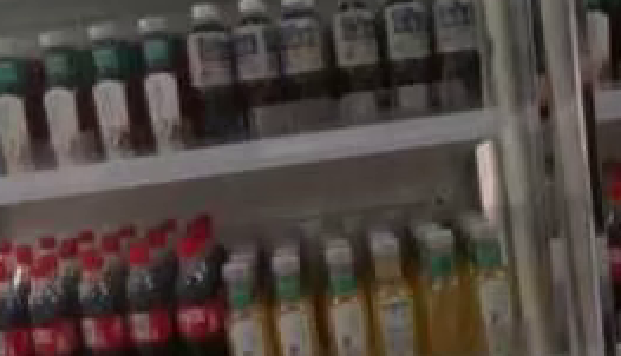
- How far away does the spot at pixel <426, 173> sit from the point where this was shot? Report lengths in m. Tell me briefly.
- Maybe 1.457 metres.
- Between the spot at pixel <362, 10> and the spot at pixel <206, 343>, what's the distance? Report lengths in m. Tell me briefly.
- Around 0.527 metres.
- Which is the far one, the spot at pixel <589, 140> or the spot at pixel <362, 10>? Answer in a sentence.
- The spot at pixel <362, 10> is further away.
